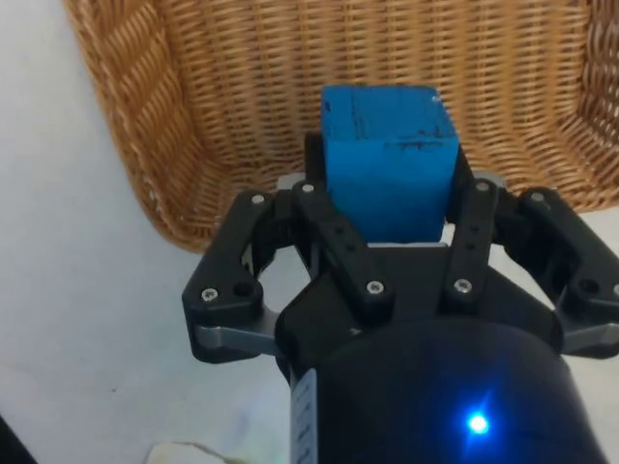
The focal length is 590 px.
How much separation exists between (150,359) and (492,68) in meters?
0.368

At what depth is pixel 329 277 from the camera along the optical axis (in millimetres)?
150

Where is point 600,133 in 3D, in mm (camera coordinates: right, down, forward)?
(175, -66, 360)

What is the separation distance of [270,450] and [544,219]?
0.497 metres

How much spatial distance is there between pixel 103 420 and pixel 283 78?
401 mm

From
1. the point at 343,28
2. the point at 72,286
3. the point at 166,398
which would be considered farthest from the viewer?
the point at 166,398

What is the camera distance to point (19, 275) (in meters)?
0.464

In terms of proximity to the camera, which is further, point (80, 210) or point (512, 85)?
point (80, 210)

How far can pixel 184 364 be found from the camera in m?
0.529

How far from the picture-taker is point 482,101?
363mm

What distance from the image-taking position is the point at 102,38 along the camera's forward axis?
289 millimetres

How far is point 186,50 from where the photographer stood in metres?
0.341

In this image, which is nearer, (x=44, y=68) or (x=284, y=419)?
(x=44, y=68)

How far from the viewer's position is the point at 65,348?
515 mm

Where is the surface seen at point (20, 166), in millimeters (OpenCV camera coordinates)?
(-197, -51, 403)

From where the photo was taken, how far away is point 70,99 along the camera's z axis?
1.223 ft

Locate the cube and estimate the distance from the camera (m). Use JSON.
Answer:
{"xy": [388, 158], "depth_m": 0.194}

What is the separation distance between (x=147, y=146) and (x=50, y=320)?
0.239m
